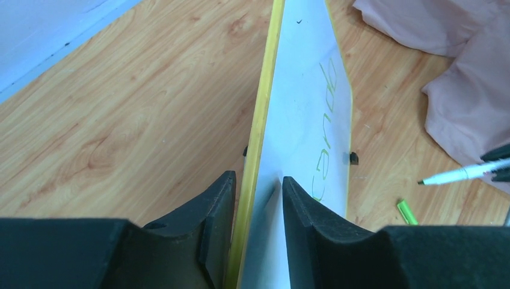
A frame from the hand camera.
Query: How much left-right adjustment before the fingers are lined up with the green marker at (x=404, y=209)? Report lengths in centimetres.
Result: Right: 21.9 centimetres.
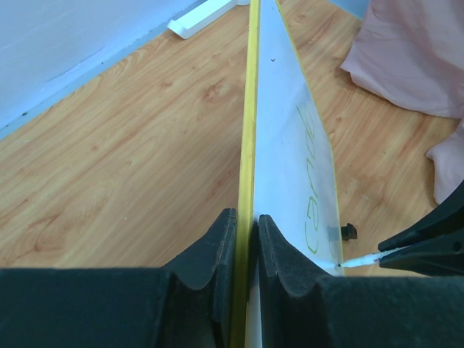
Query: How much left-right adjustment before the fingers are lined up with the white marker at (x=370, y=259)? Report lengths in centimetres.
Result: Right: 12.1 centimetres.
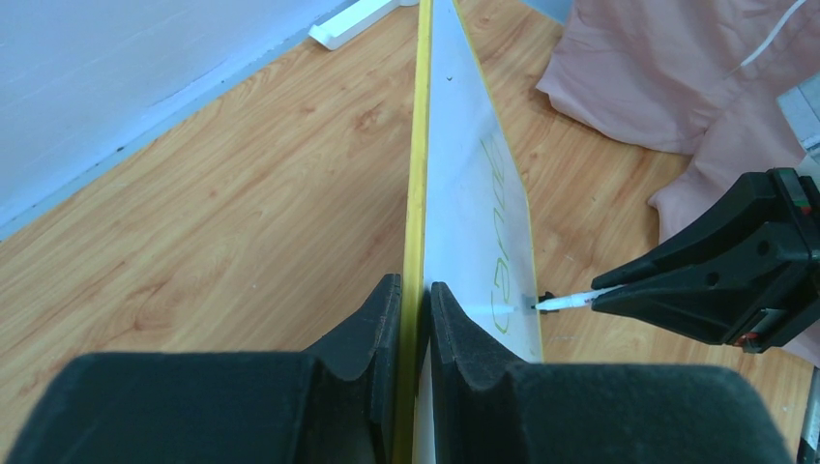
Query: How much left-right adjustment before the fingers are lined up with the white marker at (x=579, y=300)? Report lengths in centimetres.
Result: Right: 11.7 centimetres.
